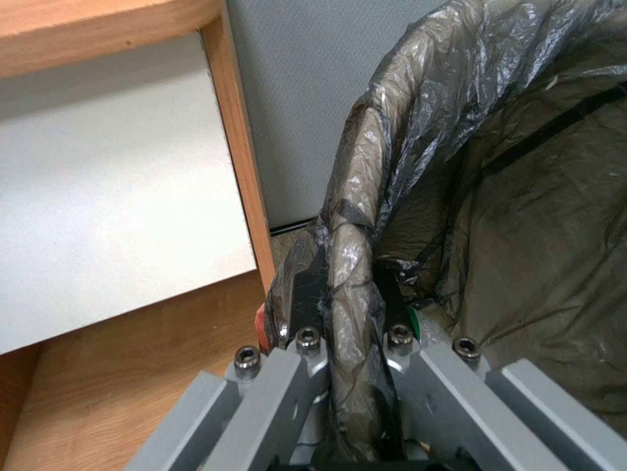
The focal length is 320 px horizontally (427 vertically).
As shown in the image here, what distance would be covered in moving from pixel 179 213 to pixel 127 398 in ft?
1.087

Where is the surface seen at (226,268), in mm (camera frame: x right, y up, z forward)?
(-70, -19, 258)

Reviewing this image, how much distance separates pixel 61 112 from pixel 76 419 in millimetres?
404

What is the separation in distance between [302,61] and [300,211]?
239mm

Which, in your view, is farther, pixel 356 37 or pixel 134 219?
pixel 356 37

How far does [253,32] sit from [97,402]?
443 mm

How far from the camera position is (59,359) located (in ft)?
1.546

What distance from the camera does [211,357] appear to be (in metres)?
0.458

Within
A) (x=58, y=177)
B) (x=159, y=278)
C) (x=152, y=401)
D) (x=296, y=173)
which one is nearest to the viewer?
(x=58, y=177)

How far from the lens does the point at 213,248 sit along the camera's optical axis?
237 mm

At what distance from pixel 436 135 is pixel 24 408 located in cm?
57.6

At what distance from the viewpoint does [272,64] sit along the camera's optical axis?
49.5 centimetres

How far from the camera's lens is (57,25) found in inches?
5.36

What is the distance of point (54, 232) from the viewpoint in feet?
0.625

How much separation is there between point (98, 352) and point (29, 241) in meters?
0.346

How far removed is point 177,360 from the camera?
1.504 ft

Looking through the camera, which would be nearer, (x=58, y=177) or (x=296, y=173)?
(x=58, y=177)

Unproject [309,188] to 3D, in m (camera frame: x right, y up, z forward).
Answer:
(-0.008, 0.072, 0.646)

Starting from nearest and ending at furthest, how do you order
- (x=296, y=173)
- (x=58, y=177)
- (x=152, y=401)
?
(x=58, y=177) → (x=152, y=401) → (x=296, y=173)

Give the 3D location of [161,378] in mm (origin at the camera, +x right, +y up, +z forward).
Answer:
(-213, -149, 447)

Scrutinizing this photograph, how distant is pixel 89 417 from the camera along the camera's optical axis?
0.424 meters

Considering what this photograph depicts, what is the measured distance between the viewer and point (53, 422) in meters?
0.424

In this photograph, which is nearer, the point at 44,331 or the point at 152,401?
the point at 44,331
